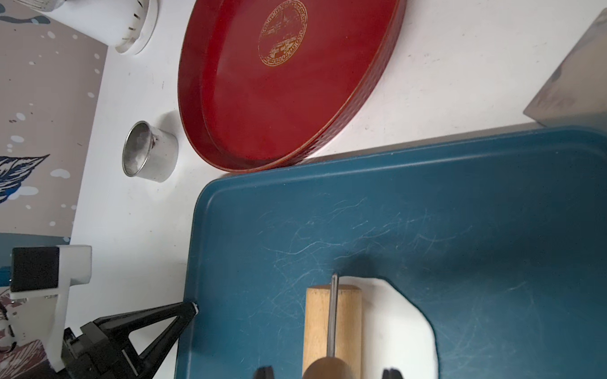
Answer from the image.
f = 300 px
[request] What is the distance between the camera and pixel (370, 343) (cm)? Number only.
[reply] 21
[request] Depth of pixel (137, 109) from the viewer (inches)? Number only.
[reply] 21
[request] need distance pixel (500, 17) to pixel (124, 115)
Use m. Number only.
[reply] 0.57
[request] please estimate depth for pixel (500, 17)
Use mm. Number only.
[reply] 202
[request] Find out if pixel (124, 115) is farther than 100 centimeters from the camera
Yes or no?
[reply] No.
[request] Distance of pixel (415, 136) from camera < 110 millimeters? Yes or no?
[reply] No.
